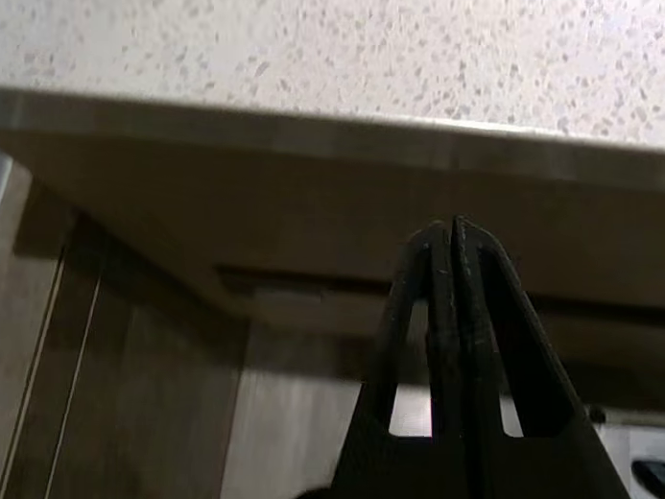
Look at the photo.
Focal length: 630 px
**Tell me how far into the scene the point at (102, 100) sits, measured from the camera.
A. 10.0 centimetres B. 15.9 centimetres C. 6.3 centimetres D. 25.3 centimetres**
D

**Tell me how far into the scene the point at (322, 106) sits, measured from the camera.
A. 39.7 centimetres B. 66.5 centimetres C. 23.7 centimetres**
C

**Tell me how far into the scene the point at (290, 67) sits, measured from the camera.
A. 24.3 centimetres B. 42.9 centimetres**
A

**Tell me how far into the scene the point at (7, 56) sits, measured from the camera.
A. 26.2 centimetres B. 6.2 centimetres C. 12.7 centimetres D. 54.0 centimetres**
A

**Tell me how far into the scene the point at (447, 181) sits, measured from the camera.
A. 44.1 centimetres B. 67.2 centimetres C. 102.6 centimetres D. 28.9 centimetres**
D

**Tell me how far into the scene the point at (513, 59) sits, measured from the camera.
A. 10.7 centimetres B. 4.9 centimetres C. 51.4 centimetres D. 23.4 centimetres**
D

